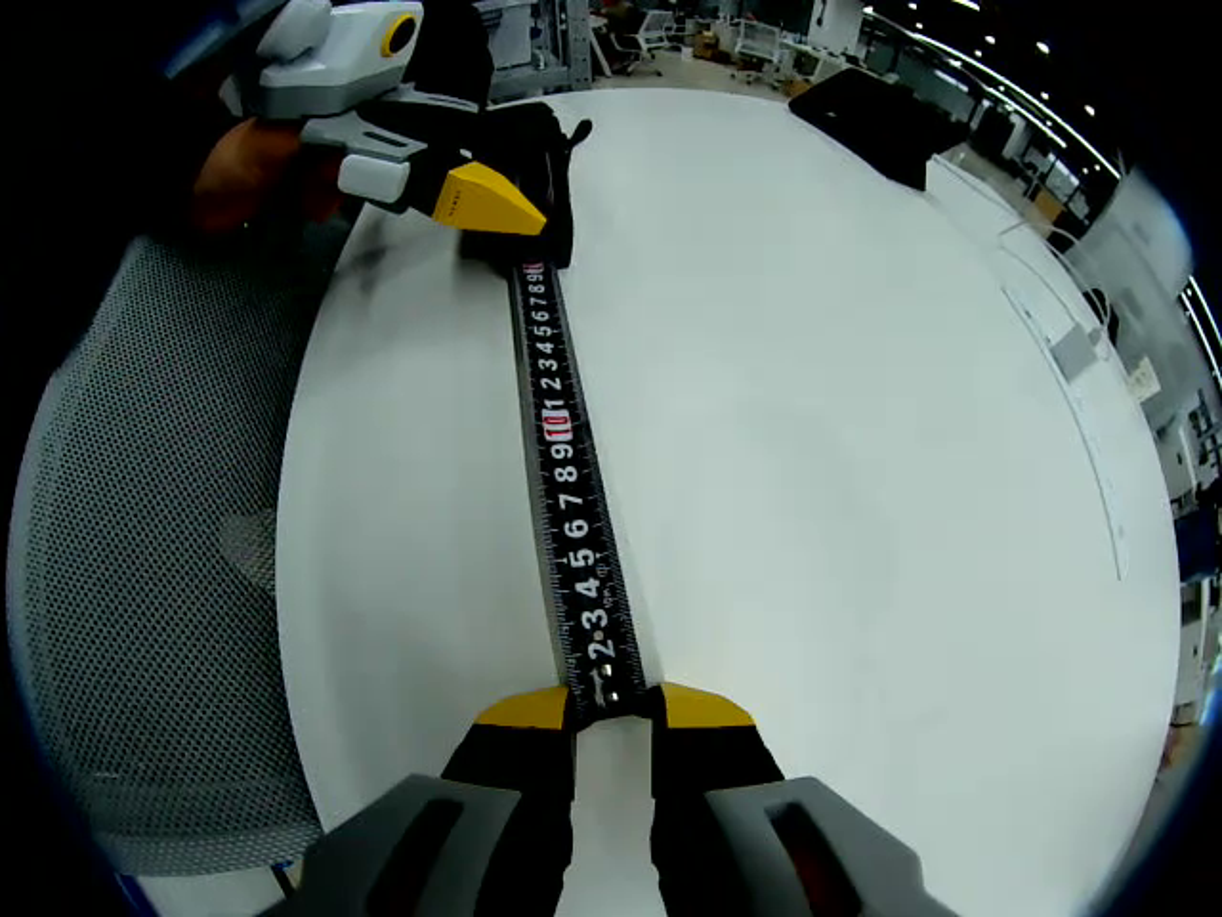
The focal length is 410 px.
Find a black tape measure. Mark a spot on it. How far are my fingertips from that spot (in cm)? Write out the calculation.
Where the fingertips would meet: at (627, 669), depth ~ 12.5 cm
Black tape measure: at (579, 558), depth ~ 12.1 cm
Ahead = object depth - fingertip depth = 12.1 - 12.5 = -0.4 cm
Right of the fingertips ~ -1.5 cm
Down from the fingertips ~ -3.9 cm
Distance = sqrt(ahead**2 + right**2 + down**2) = sqrt((-0.4)**2 + (-1.5)**2 + (-3.9)**2) = 4.2 cm
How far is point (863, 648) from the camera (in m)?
0.125
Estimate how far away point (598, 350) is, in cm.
16.8
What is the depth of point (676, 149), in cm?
24.8
